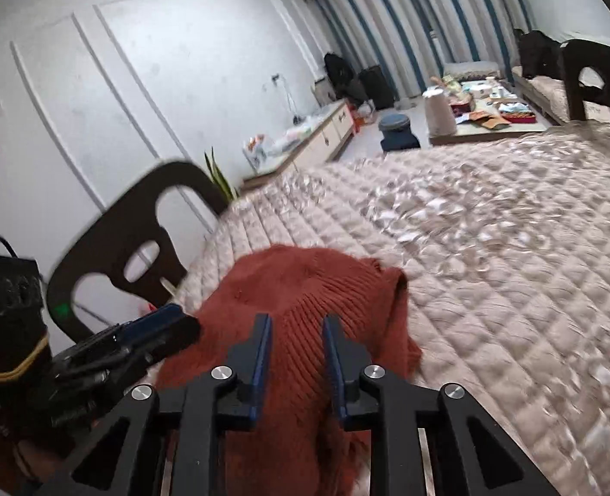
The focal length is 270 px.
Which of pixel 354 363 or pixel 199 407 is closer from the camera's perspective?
pixel 199 407

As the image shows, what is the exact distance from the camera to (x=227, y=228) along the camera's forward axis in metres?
0.469

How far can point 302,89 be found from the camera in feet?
8.403

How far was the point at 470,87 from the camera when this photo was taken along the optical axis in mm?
1305

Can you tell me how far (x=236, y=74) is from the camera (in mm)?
1799

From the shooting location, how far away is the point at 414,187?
1.047ft

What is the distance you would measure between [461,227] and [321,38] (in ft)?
13.501

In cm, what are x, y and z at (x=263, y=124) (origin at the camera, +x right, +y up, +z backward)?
(-34.0, 104.4, -206.0)

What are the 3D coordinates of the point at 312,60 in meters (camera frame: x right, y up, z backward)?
(0.122, 2.412, -2.798)

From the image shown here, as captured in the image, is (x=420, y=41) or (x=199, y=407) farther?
(x=420, y=41)

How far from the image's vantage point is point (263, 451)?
0.104 meters

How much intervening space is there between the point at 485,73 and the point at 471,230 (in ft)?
10.722

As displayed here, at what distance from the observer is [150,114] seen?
1.245m

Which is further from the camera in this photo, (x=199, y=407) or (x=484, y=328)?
(x=484, y=328)

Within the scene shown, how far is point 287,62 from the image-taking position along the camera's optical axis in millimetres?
2381

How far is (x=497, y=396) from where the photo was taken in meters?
0.115

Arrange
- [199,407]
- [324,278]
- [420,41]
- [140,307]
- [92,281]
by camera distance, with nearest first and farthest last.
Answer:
[199,407] < [324,278] < [92,281] < [140,307] < [420,41]

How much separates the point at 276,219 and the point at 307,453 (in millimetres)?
350

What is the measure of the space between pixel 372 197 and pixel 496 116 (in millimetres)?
1192

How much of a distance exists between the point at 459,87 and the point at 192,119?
1.664 meters

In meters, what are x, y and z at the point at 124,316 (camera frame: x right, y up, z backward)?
(-0.927, -0.350, -1.108)

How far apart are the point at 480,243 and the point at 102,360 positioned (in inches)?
11.77

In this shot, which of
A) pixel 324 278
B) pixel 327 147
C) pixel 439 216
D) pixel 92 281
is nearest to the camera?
pixel 324 278
